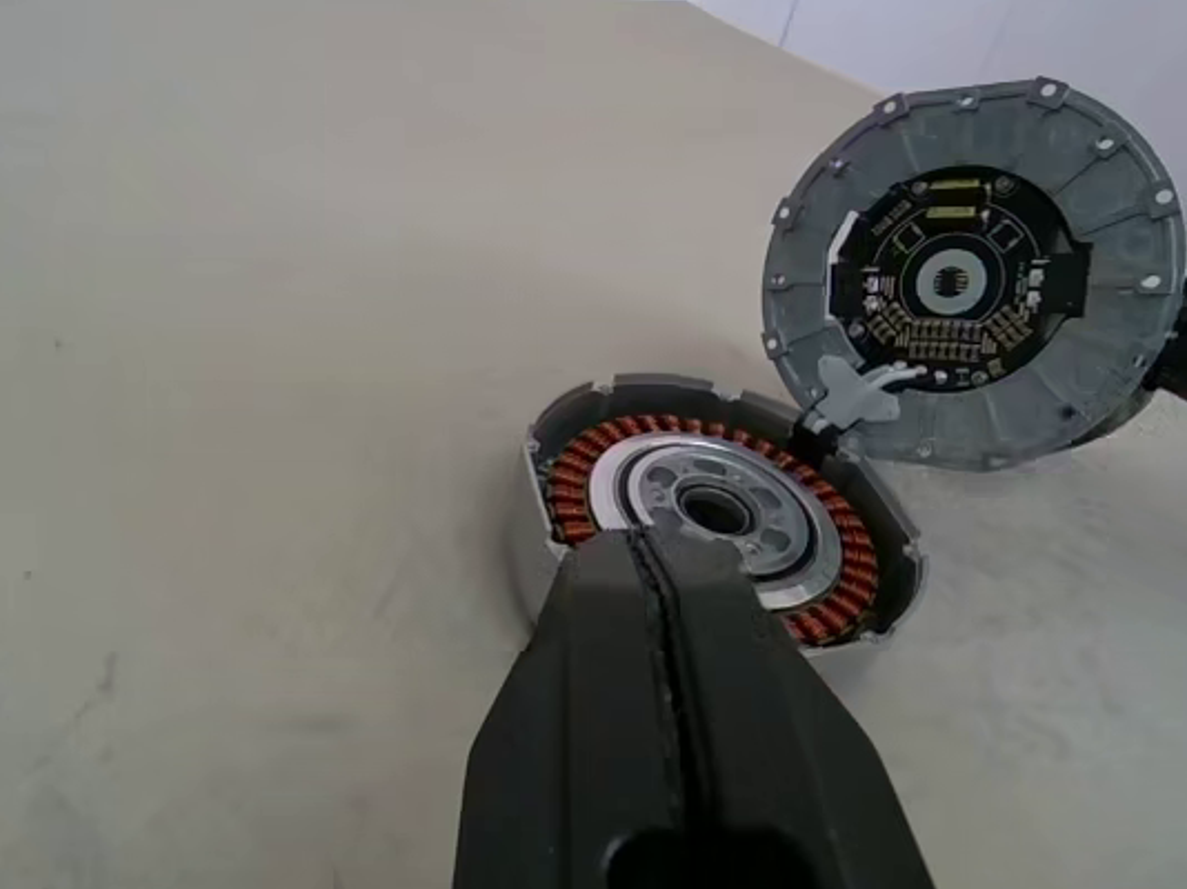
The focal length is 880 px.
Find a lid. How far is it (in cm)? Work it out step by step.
Pixel: (974, 263)
Endpoints: (952, 89), (995, 466)
Size in pixels = √((995 - 952)² + (466 - 89)²) = 379 px
Actual size ≈ 7.8 cm
Depth = focal length · actual size / size in pixels = 880 · 7.8 / 379 = 18.1 cm
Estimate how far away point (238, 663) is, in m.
0.155
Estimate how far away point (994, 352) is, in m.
0.183
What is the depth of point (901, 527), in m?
0.182
